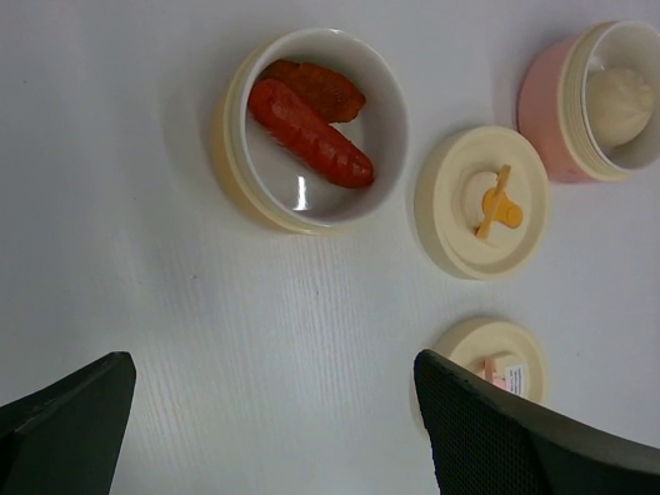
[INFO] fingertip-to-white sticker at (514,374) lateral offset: Right by 7.7in
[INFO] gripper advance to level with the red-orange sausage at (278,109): 6.5in
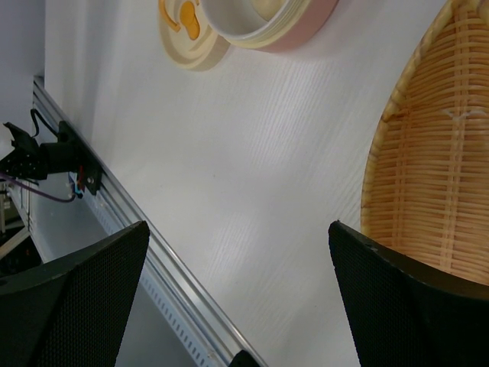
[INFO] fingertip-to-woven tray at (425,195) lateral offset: Right by 5.1in
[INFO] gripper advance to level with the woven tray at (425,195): 1.9in
